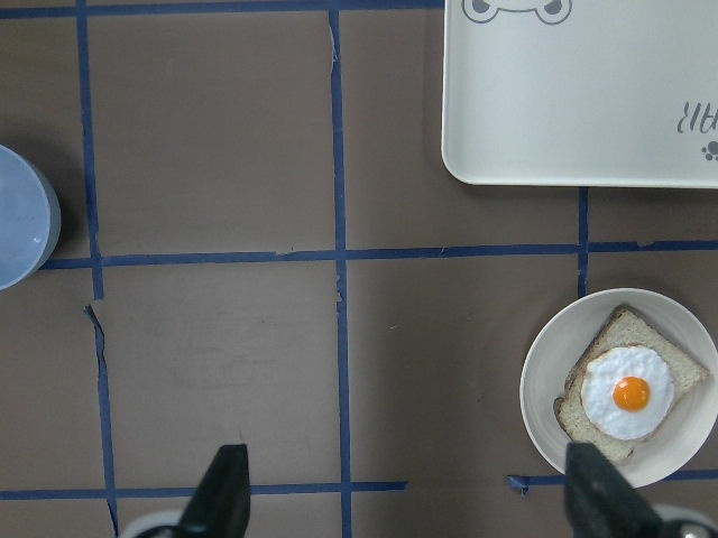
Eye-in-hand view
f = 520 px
<question>What's the horizontal offset of the plate at (567, 335) from the tool tip in this view (cm)?</question>
<answer>right by 18.9</answer>
<question>Is the bread within a radius of 22 cm around the gripper fingertips? (Y/N)</question>
<answer>N</answer>
<question>Forward gap along the gripper's pointing direction between gripper tips and the plate at (567, 335) (cm)? Just the number.</question>
<answer>35.7</answer>
